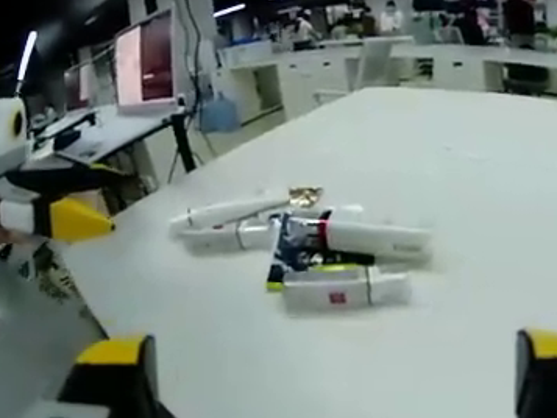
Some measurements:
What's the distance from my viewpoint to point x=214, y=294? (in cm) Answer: Its depth is about 35.6 cm.
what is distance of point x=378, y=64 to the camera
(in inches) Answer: Somewhere near 74.8 in.
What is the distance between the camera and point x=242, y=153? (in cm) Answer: Maybe 74.8 cm.
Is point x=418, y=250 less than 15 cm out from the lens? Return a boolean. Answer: false
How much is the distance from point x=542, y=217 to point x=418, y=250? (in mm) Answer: I get 189 mm.
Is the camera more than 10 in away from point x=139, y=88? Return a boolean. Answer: true
